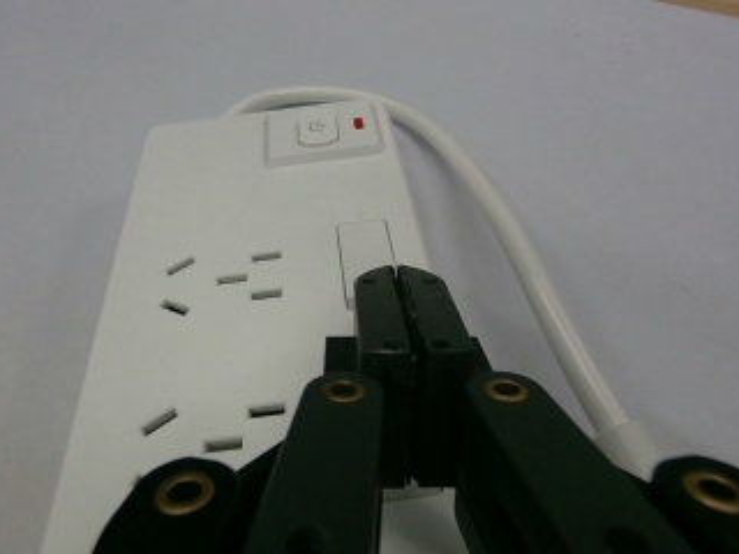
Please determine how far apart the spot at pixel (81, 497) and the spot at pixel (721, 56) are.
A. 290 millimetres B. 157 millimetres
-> A.
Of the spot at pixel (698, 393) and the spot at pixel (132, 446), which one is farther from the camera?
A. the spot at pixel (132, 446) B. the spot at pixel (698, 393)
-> B.
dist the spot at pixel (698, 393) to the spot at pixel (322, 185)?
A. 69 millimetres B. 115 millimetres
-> B.
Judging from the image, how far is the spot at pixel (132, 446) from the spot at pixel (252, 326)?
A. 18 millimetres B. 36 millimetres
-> B.
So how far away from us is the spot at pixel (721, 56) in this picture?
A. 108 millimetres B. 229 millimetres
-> B.
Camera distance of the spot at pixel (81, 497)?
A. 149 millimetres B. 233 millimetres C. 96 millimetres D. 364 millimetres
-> C.
